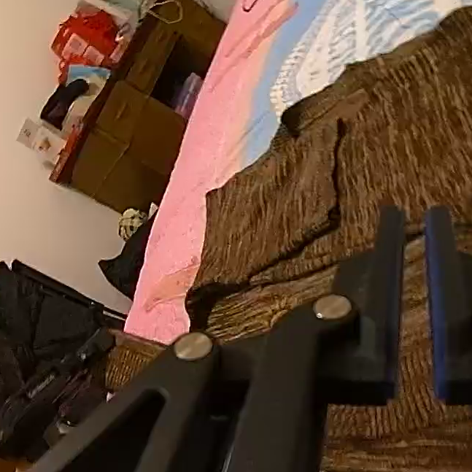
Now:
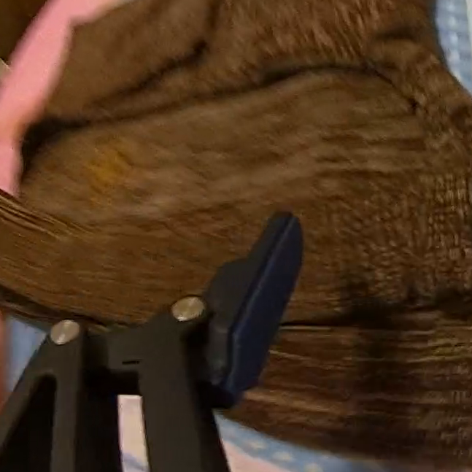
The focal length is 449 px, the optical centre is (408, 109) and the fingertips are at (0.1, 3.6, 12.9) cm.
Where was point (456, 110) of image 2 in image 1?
out of view
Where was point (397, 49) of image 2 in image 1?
out of view
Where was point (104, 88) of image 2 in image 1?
[258, 254]
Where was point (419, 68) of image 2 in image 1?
out of view
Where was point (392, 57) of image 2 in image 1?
out of view
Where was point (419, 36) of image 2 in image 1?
out of view
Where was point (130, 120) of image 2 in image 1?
[290, 282]
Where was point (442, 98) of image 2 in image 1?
out of view
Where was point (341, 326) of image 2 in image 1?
out of view
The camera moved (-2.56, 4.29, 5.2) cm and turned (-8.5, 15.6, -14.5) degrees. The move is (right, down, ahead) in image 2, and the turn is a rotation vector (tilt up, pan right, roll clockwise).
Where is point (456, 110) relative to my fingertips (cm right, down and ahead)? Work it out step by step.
Same point in image 1: out of view, so can't triangulate
Estimated depth ≈ 15.9 cm
Right of the camera = (x − centre x) × depth ÷ focal length = (456 − 408) × 15.9 ÷ 449 = 1.7 cm
Down from the camera = (y − centre y) × depth ÷ focal length = (110 − 109) × 15.9 ÷ 449 = 0.0 cm
Offset = (right, down, depth) − fingertips = (1.7, 0.0, 15.9) − (0.1, 3.6, 12.9) = (1.6, -3.6, 3.0) cm
Would the fingertips close on that exact spot? no
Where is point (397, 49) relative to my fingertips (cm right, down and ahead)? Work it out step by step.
Same point in image 1: out of view, so can't triangulate
Estimated depth ≈ 18.8 cm
Right of the camera = (x − centre x) × depth ÷ focal length = (397 − 408) × 18.8 ÷ 449 = -0.5 cm
Down from the camera = (y − centre y) × depth ÷ focal length = (49 − 109) × 18.8 ÷ 449 = -2.5 cm
Offset = (right, down, depth) − fingertips = (-0.5, -2.5, 18.8) − (0.1, 3.6, 12.9) = (-0.6, -6.1, 5.9) cm
Would the fingertips close on that exact spot? no
